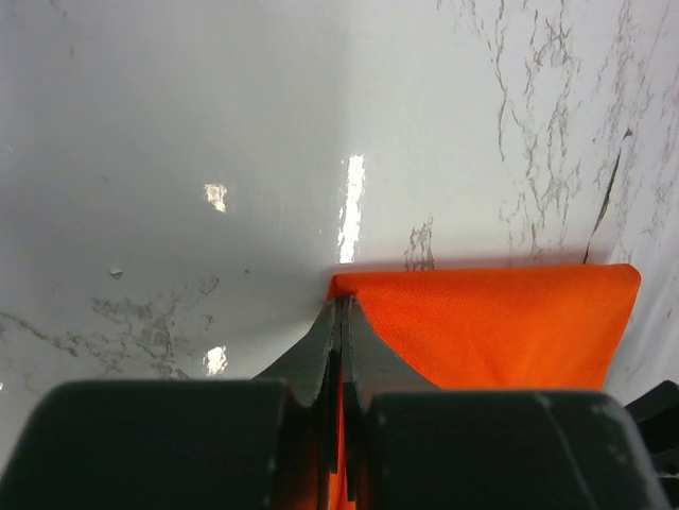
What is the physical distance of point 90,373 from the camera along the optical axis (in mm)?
113

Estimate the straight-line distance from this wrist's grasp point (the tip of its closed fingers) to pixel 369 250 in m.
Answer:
0.024

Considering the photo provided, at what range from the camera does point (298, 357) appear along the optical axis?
0.093 meters

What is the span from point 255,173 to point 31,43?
0.056 metres

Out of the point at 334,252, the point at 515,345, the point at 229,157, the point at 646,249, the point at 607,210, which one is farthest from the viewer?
the point at 646,249

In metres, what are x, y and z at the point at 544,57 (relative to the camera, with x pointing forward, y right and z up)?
(0.174, 0.084, 0.084)

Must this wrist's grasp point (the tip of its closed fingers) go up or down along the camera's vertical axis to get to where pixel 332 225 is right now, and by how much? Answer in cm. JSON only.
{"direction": "up", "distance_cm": 2.9}

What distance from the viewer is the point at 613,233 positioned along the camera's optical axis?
27.7 centimetres

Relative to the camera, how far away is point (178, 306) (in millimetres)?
121

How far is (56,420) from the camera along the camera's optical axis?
0.032 m

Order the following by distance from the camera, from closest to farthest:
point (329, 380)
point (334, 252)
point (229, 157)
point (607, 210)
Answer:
point (329, 380)
point (229, 157)
point (334, 252)
point (607, 210)

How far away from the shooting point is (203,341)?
12.9 cm

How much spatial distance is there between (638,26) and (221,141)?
0.220 metres

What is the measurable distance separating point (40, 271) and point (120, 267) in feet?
0.056

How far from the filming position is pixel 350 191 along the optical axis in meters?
0.141

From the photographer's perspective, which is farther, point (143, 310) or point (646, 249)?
point (646, 249)

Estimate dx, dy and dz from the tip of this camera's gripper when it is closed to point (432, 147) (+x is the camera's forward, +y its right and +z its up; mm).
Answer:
(6, 34, 59)

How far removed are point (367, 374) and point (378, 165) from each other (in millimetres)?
82

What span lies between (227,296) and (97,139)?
0.183 ft

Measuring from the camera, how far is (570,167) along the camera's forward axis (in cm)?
21.5

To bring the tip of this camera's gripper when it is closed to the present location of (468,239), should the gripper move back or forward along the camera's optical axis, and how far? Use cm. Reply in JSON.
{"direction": "forward", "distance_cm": 3.9}

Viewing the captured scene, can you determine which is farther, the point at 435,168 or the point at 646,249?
the point at 646,249

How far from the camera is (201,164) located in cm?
11.0

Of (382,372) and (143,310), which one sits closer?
(382,372)

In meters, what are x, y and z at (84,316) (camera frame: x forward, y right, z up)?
(0.107, -0.068, -0.015)

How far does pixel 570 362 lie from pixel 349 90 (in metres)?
0.226

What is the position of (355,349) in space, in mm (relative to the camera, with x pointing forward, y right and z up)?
(98, 2, -22)
